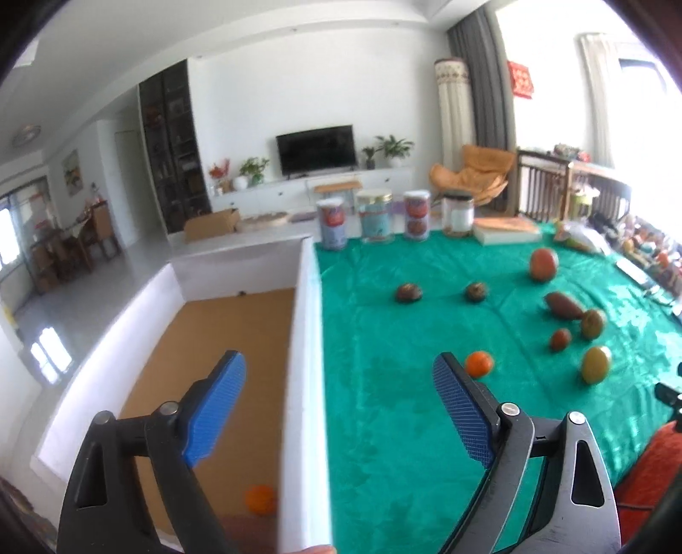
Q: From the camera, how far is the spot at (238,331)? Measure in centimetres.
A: 39.6
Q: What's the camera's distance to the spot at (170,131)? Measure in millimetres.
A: 2328
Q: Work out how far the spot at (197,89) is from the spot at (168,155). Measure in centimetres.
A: 88.9
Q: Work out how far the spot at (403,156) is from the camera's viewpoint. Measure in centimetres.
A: 265.6
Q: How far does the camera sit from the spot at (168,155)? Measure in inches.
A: 97.3
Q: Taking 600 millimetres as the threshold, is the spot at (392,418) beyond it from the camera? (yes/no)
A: No
